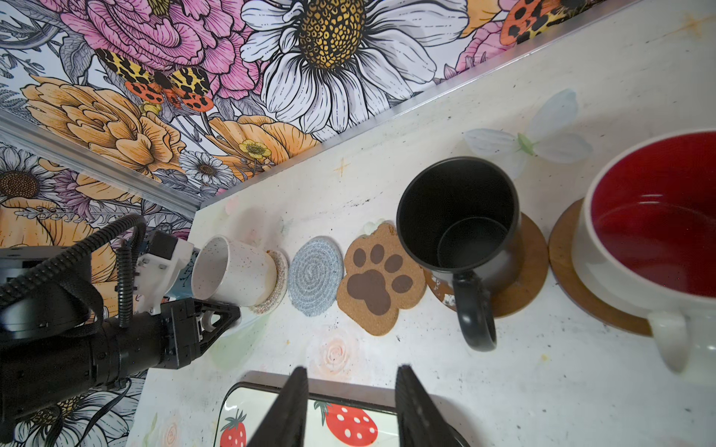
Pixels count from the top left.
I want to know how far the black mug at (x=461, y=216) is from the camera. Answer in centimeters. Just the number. 25.0
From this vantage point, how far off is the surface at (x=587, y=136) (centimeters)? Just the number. 23.6
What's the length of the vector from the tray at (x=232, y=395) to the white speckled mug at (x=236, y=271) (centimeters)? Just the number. 17.7
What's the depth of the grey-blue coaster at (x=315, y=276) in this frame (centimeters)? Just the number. 36.5
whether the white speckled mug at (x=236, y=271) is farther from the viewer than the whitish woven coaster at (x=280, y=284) No
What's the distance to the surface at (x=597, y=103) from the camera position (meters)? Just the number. 0.240
